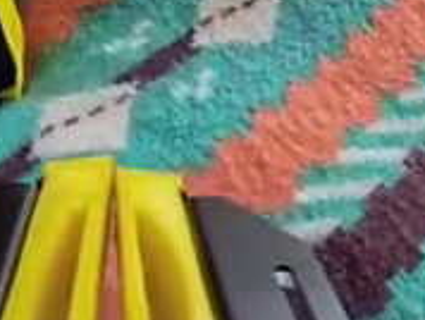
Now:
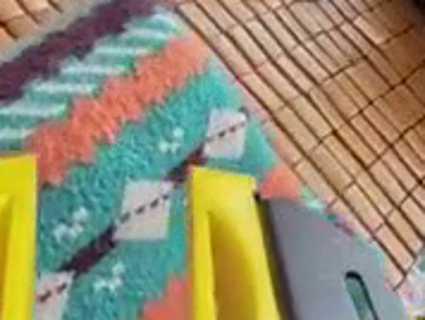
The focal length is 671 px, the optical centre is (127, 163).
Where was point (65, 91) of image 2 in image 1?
out of view
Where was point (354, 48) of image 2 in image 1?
out of view
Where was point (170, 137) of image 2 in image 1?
out of view
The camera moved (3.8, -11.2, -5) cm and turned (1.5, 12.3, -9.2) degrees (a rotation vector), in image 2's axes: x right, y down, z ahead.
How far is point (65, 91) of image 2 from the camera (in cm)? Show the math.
Same point in image 1: out of view, so can't triangulate
Depth by eye ≈ 31.1 cm
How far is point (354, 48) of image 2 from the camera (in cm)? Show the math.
Same point in image 1: out of view, so can't triangulate
Depth by eye ≈ 55.5 cm
